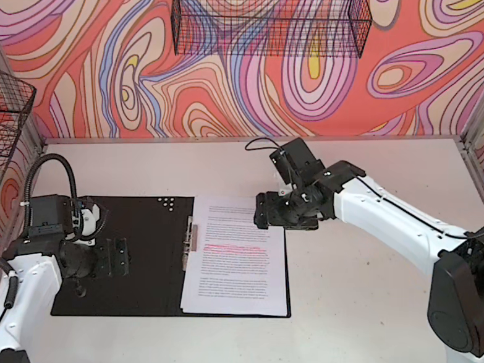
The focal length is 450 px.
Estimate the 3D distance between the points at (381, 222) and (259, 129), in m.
0.705
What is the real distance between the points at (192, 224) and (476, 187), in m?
0.723
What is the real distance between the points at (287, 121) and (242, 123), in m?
0.127
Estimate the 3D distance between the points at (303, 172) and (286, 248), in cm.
32.9
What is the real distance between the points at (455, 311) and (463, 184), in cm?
73.1
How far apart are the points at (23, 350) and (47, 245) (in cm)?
19.5
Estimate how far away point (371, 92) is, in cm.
118.6
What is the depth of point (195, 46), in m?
1.073
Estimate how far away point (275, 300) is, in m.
0.939
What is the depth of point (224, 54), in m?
1.094
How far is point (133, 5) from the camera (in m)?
0.991
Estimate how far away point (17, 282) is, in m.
0.540
